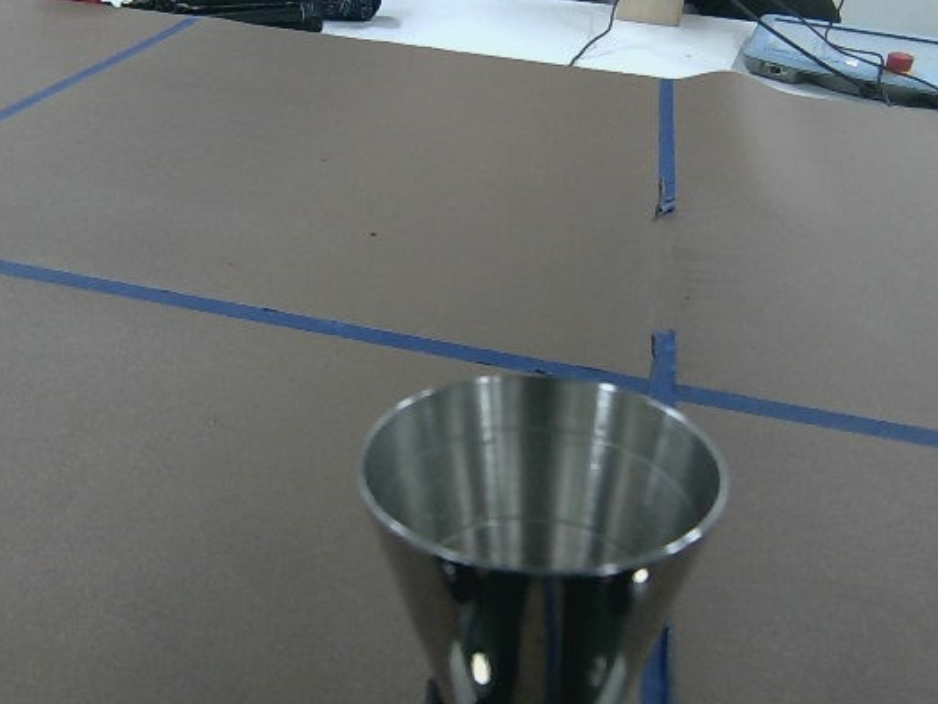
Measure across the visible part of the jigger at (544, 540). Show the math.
Real size: about 4.2 cm
Endpoints: (382, 540), (700, 540)
Size in the image = 700 - 382 = 318 px
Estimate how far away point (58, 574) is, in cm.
23.7
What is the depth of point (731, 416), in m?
0.316
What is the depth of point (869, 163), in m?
0.540
